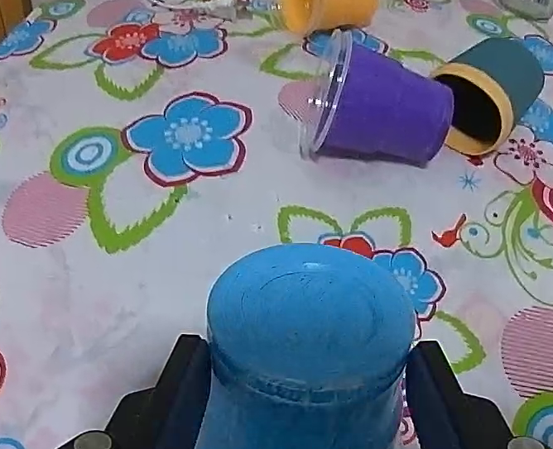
Estimate the distance from the camera to the purple cup seen at x=378, y=112. Use centimetres. A rough figure will do. Answer: ~28 cm
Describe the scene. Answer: A gripper is around a blue, rounded container on a white cloth printed with colorful flowers and leaves. Behind it, a purple cup and a dark green cup with a yellowish rim lie on their sides. Part of an orange-yellow object shows at the top edge.
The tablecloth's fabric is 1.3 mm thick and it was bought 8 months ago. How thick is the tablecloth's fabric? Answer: 1.3 mm
Tell me the distance between the camera and the flowered tablecloth seen at x=134, y=269. Use centimetres. A rough figure will do. Answer: ~26 cm
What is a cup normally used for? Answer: Holding drinks.
Depth to the surface at x=270, y=387, please. Use centimetres. A rough figure will do. Answer: ~11 cm
What is the distance between the camera and the surface at x=73, y=225? Use centimetres. A rough figure will do. Answer: ~27 cm
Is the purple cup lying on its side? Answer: Yes, it is.
